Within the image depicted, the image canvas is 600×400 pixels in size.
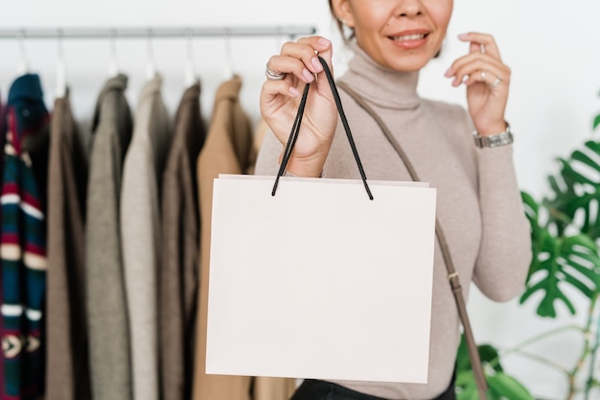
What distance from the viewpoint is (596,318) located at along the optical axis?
1581mm

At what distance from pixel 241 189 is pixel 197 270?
0.60m

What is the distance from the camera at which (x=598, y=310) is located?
5.33ft

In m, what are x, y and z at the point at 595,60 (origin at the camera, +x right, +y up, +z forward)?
(0.72, 0.34, 1.48)

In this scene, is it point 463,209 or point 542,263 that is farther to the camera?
point 542,263

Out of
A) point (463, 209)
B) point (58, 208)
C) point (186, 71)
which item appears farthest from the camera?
point (186, 71)

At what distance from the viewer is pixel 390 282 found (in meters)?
0.51

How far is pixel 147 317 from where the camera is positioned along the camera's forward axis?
1.05m

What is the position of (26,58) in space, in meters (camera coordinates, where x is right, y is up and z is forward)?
(-0.61, 0.32, 1.35)

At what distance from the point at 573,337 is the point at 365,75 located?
1.15 meters

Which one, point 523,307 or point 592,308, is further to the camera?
point 523,307

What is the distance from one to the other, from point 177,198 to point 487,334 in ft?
3.18

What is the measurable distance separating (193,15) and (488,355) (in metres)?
0.96

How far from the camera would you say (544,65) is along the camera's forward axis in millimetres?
1480

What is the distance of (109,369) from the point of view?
1046mm

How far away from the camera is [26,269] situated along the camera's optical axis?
1082 mm

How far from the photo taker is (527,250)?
913 millimetres

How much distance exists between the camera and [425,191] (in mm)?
502

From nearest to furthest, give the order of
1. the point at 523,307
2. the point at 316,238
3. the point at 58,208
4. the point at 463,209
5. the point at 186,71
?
the point at 316,238 < the point at 463,209 < the point at 58,208 < the point at 186,71 < the point at 523,307

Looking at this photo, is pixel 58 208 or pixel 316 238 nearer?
pixel 316 238

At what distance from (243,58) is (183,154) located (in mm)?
407

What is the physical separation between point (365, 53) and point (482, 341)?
106 cm

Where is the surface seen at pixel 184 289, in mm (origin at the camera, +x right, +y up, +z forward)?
(-203, -157, 1070)
